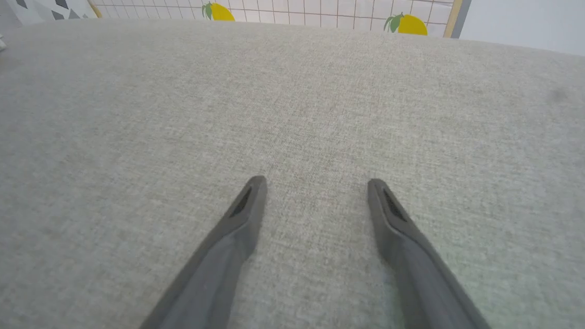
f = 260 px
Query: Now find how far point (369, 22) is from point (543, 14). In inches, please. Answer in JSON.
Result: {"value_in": 20.2}
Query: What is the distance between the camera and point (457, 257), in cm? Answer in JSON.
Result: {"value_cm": 8.2}
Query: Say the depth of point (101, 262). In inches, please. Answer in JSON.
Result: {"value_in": 3.6}
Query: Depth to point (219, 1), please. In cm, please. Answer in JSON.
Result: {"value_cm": 80.1}
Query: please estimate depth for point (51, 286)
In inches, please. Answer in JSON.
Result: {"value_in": 3.4}
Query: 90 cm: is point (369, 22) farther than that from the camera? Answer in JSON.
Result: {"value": false}
